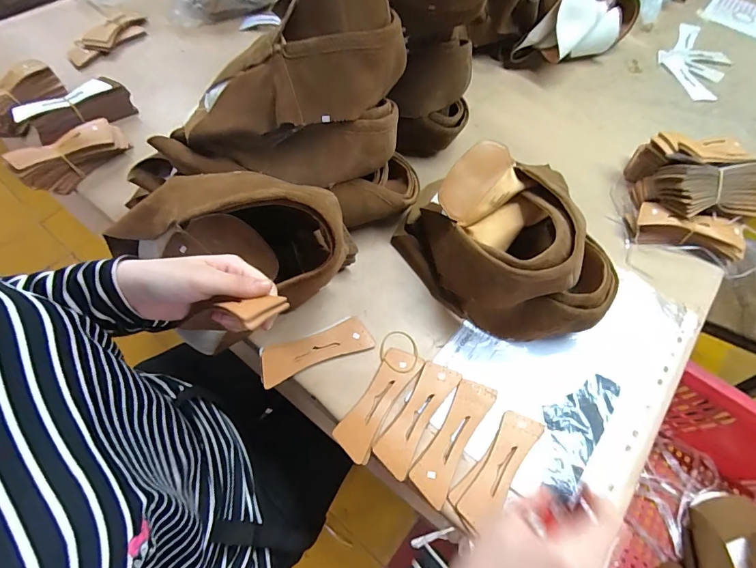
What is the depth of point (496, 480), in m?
0.404
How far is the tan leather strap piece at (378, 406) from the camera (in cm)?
44.0
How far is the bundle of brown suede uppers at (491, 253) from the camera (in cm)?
47.0
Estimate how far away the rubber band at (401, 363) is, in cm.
46.5
